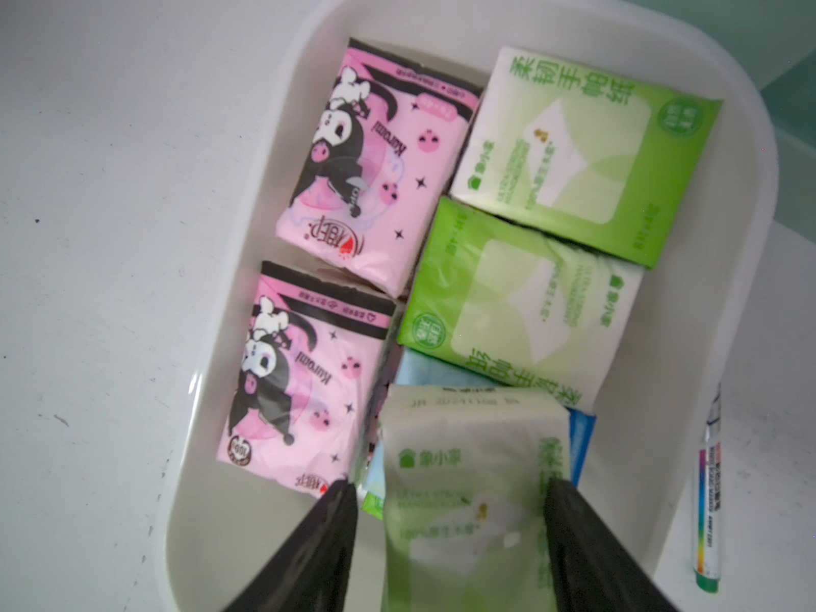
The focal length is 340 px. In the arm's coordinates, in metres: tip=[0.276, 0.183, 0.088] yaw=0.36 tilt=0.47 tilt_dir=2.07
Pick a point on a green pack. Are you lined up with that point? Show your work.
Green pack: at (470, 456)
Spot straight below the gripper: (442, 500)
Error right in the picture ≈ 0.007 m
Error up in the picture ≈ 0.016 m
Picture right, in the arm's axes = (cos(yaw), sin(yaw)) = (cos(0.36), sin(0.36)) = (0.936, 0.352)
Picture up, in the arm's axes = (-sin(yaw), cos(yaw)) = (-0.352, 0.936)
Move = error right × picture right + error up × picture up = 0.007 × (0.936, 0.352) + 0.016 × (-0.352, 0.936) = (0.001, 0.017) m
Target = tip + move = (0.276, 0.183) + (0.001, 0.017) = (0.277, 0.200) m
Length of the move = √(0.001² + 0.017²) = 0.017 m
Lined up (within 0.02 m)? 0.017 < 0.02, so yes
